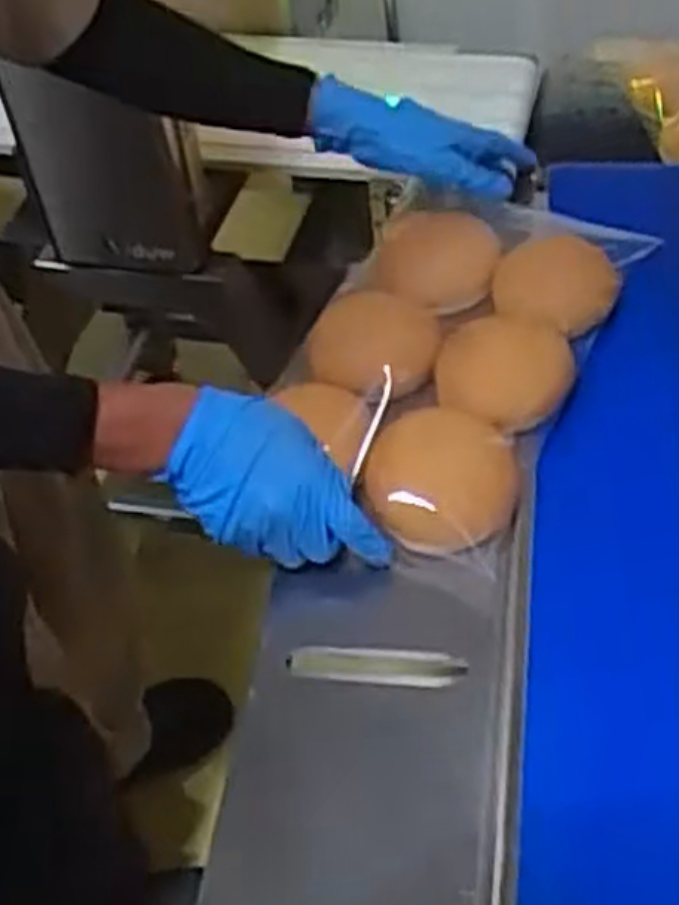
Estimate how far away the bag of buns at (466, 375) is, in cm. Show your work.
Endpoints: (568, 216), (394, 545)
Physical size: about 27.5 cm
Size in the image = sqrt((568 - 394)^2 + (545 - 216)^2) = 372 px
Focal length: about 1090 px
Distance = focal length * physical size / size in the image = 1090 * 27.5 / 372 = 80.6 cm
